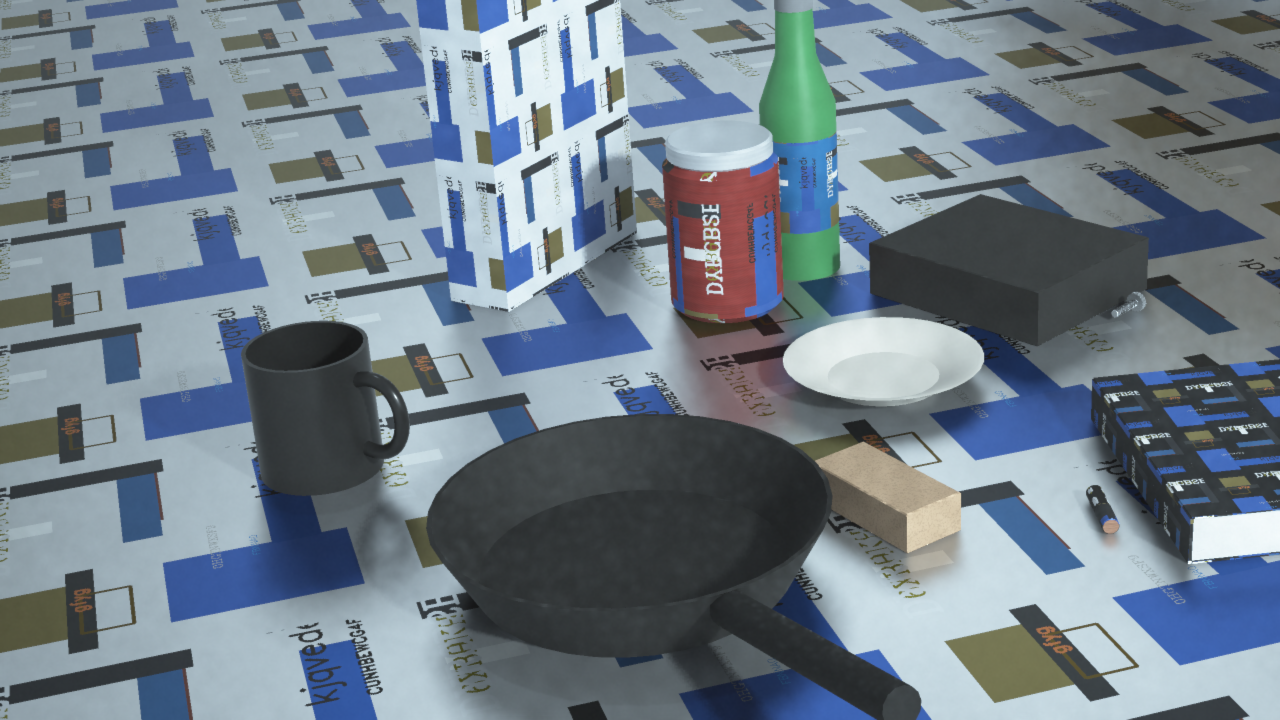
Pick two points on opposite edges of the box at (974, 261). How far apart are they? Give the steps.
True span: about 18.9 cm
Endpoints: (881, 237), (1124, 300)
Span in pixels = sqrt((1124 - 881)^2 + (300 - 237)^2) = 251 px
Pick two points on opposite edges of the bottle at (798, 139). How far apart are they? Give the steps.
True span: about 5.0 cm
Endpoints: (773, 141), (836, 138)
Span in pixels = sqrt((836 - 773)^2 + (141 - 138)^2) = 63 px
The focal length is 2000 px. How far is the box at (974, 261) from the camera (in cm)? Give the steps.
Distance from the camera = focal length * true span / span in pixels = 2000 * 18.9 / 251 = 150.6 cm
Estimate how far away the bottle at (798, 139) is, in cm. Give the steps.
Distance from the camera = focal length * true span / span in pixels = 2000 * 5.0 / 63 = 158.7 cm
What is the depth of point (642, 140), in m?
1.945
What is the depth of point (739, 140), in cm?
149.2
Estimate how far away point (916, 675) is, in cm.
107.7
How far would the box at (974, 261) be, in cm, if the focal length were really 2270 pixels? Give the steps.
Distance from the camera = focal length * true span / span in pixels = 2270 * 18.9 / 251 = 170.9 cm
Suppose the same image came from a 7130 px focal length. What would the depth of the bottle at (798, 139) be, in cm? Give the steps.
Distance from the camera = focal length * true span / span in pixels = 7130 * 5.0 / 63 = 565.9 cm
